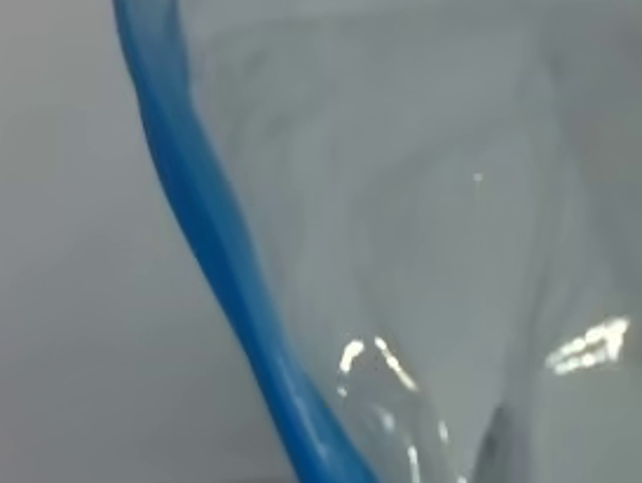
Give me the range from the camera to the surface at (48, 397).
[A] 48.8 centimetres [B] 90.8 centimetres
[B]
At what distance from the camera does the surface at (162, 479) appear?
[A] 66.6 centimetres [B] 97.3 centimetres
[B]
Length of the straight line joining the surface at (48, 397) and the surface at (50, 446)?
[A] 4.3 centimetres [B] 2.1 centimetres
[A]
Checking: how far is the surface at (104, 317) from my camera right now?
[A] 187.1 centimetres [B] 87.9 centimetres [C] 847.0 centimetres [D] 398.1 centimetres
[B]
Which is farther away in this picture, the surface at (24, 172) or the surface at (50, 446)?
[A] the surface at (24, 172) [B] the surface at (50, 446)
[B]
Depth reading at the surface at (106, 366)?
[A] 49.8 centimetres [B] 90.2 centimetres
[B]
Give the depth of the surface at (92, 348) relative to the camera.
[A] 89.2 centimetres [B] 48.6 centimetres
[A]
